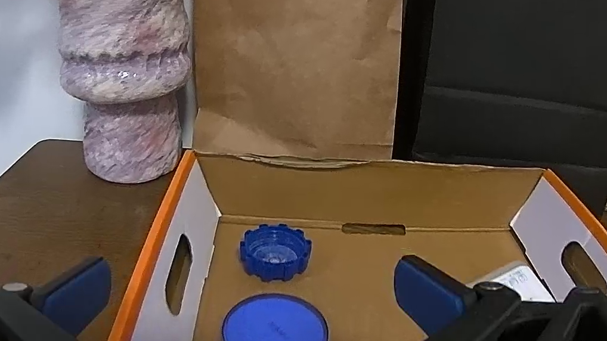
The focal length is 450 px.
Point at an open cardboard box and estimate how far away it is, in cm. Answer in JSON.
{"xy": [381, 183], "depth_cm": 37.1}
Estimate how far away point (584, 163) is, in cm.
37.3
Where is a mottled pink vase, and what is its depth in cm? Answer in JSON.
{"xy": [124, 62], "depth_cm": 38.2}
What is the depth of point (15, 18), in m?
0.50
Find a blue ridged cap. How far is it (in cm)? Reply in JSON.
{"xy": [275, 251], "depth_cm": 33.0}
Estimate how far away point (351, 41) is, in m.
0.40
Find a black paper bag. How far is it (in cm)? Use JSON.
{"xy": [536, 20], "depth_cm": 32.9}
